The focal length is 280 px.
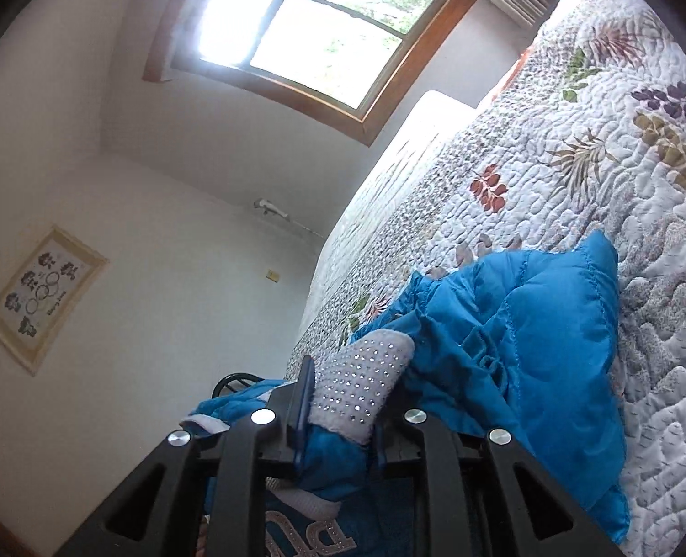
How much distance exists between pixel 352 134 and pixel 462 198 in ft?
5.441

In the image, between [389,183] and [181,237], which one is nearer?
[389,183]

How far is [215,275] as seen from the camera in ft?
5.729

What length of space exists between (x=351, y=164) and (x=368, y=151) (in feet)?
0.508

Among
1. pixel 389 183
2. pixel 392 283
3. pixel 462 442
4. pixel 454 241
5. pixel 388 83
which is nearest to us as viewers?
pixel 462 442

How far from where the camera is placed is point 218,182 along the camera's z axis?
206.6 centimetres

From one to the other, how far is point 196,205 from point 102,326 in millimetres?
1248

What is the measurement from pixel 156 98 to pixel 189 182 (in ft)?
2.830

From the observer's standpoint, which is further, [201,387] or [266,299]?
[266,299]

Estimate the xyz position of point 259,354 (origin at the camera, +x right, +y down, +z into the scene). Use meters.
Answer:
(-0.492, 0.449, 1.569)

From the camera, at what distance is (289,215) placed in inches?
83.67

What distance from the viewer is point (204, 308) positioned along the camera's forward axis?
157.0 cm

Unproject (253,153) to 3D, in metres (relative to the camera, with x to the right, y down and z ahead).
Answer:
(-0.663, -0.948, 1.889)

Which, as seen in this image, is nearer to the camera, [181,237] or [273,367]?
[273,367]

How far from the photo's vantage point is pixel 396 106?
157.7 centimetres

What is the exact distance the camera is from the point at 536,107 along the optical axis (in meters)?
0.257

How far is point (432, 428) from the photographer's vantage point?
6.5cm

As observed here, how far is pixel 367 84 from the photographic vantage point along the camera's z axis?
1.604 meters

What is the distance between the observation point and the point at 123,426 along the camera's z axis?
919 millimetres

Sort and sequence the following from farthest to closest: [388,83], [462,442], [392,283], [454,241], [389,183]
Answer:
[388,83]
[389,183]
[392,283]
[454,241]
[462,442]

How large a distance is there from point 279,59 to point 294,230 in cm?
138.2

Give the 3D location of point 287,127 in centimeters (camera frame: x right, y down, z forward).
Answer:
(-38.5, -107.0, 175.6)

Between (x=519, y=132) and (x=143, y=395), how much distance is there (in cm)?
167.6
